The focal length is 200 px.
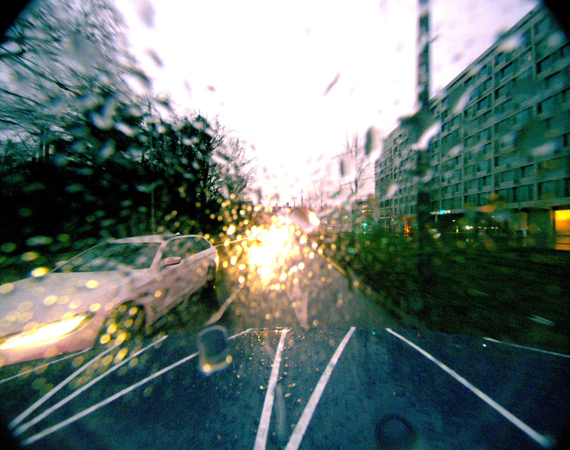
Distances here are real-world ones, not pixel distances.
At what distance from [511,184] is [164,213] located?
1898 inches

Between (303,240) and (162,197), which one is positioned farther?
(303,240)

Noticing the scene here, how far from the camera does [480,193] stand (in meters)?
36.6

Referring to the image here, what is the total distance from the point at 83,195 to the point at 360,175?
12771 millimetres

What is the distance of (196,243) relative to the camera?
521cm

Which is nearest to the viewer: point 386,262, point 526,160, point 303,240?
point 386,262

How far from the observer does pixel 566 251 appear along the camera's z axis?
36.7 feet

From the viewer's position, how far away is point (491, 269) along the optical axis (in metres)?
6.74

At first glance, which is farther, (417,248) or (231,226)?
(231,226)

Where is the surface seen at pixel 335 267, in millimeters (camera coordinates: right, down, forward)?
(1832, 1508, 7503)

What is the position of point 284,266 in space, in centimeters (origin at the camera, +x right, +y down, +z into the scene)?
(-9, 165, 838)

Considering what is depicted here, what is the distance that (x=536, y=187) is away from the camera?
28.2 m

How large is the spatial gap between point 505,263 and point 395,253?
400cm

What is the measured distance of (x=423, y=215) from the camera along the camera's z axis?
51.8 m

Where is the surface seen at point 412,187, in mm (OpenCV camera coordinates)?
(35923, -11225, 56776)

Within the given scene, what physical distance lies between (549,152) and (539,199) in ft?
20.8

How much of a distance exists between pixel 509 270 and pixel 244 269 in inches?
361

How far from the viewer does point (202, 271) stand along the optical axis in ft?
15.9

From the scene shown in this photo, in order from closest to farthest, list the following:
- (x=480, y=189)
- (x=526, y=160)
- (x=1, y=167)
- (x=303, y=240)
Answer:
1. (x=1, y=167)
2. (x=303, y=240)
3. (x=526, y=160)
4. (x=480, y=189)

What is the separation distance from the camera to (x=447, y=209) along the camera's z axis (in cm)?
4448

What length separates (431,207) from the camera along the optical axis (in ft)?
161

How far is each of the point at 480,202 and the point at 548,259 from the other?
3790 cm

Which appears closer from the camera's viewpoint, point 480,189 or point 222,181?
point 222,181
